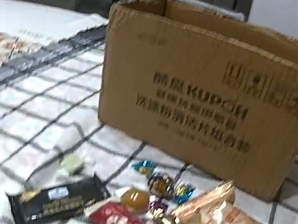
Whats the length of the black bar at (58,200)
Round it. Say it as you would aloud.

nine centimetres

For this image, determine the depth of the black bar at (58,200). Round it. Say it as you would aloud.

twenty-eight centimetres

